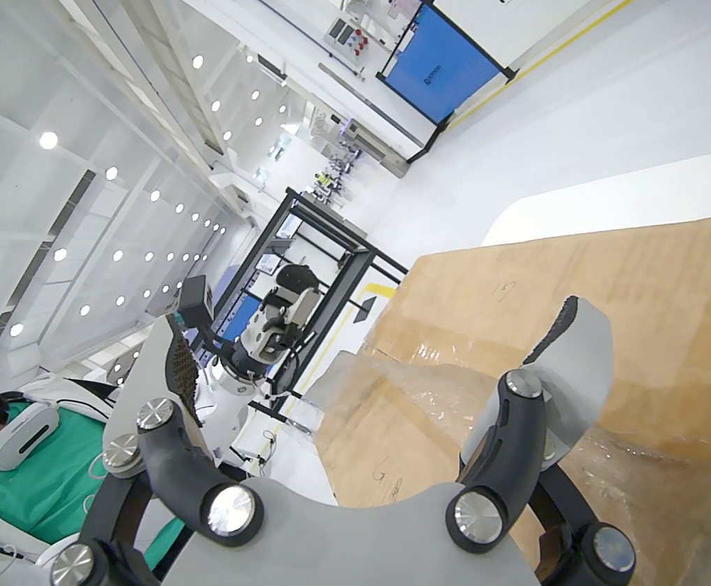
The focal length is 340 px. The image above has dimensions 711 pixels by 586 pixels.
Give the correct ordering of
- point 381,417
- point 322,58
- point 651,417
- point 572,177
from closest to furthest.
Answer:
point 651,417 → point 381,417 → point 572,177 → point 322,58

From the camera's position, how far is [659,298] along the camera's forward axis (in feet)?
0.427

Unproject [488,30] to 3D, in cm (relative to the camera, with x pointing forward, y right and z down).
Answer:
(285.9, 118.9, -238.7)

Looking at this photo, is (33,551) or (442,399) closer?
(442,399)

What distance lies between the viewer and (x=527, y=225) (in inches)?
20.16

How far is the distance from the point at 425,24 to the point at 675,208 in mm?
3772

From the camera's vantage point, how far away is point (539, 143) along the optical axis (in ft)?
6.609

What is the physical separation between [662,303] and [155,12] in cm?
509.5

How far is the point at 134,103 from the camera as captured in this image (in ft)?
13.792

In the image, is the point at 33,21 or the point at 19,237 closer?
the point at 33,21

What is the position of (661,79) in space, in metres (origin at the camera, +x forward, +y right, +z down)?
(1.318, 1.356, -0.951)

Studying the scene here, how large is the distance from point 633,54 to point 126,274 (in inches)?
261.37

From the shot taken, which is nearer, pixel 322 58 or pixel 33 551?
pixel 33 551

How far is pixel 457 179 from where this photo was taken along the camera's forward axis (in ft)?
9.605

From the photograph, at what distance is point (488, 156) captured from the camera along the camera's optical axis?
2.627m

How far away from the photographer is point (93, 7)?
9.764 feet

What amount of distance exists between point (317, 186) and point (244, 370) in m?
5.191

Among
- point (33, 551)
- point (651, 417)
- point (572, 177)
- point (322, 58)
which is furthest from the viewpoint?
point (322, 58)

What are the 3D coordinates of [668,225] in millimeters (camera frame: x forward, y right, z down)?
(140, 142, -30)

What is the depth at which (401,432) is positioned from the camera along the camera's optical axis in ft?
0.798

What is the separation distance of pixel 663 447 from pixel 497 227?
52.9 centimetres

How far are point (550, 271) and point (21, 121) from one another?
15.661ft

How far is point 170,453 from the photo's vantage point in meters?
0.076
